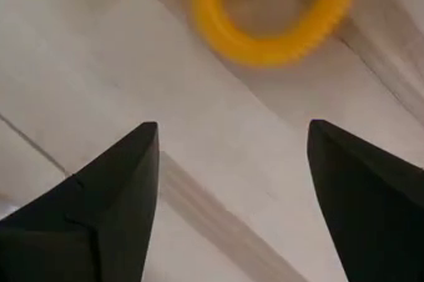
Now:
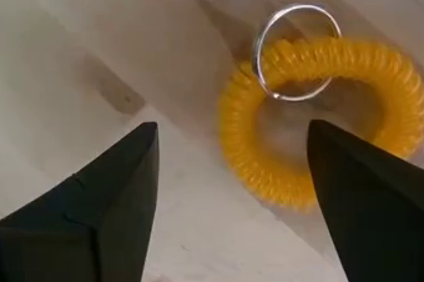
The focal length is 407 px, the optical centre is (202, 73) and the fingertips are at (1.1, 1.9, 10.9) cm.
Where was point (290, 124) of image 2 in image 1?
out of view
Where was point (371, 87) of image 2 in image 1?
out of view
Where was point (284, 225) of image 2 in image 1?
[247, 89]
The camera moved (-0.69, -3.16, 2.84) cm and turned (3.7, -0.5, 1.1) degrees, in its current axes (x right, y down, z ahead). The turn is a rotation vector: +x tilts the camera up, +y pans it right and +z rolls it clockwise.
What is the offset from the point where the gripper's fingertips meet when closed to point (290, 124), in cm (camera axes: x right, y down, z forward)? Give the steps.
In image 1: out of view, so can't triangulate
Estimated depth ≈ 11.3 cm
Right of the camera = (x − centre x) × depth ÷ focal length = (290 − 202) × 11.3 ÷ 407 = 2.4 cm
Down from the camera = (y − centre y) × depth ÷ focal length = (124 − 73) × 11.3 ÷ 407 = 1.4 cm
Offset = (right, down, depth) − fingertips = (2.4, 1.4, 11.3) − (1.1, 1.9, 10.9) = (1.3, -0.5, 0.4) cm
Between the fingers? maybe
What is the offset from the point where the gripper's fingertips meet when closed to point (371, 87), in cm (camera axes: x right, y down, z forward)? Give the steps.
In image 1: out of view, so can't triangulate
Estimated depth ≈ 10.5 cm
Right of the camera = (x − centre x) × depth ÷ focal length = (371 − 202) × 10.5 ÷ 407 = 4.4 cm
Down from the camera = (y − centre y) × depth ÷ focal length = (87 − 73) × 10.5 ÷ 407 = 0.4 cm
Offset = (right, down, depth) − fingertips = (4.4, 0.4, 10.5) − (1.1, 1.9, 10.9) = (3.3, -1.5, -0.4) cm
Between the fingers? maybe
